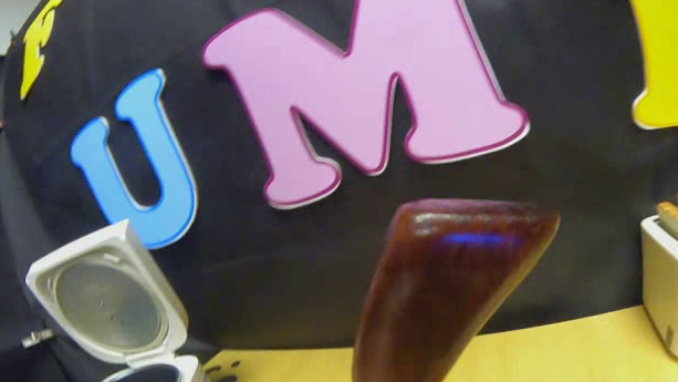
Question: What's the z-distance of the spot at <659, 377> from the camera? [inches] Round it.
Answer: 9 in

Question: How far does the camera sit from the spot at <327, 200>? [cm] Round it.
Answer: 48 cm

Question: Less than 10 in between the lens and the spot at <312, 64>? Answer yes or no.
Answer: no

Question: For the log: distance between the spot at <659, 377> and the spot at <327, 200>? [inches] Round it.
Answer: 20 in

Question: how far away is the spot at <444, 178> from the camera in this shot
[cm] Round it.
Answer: 43 cm

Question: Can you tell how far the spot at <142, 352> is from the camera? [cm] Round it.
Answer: 46 cm

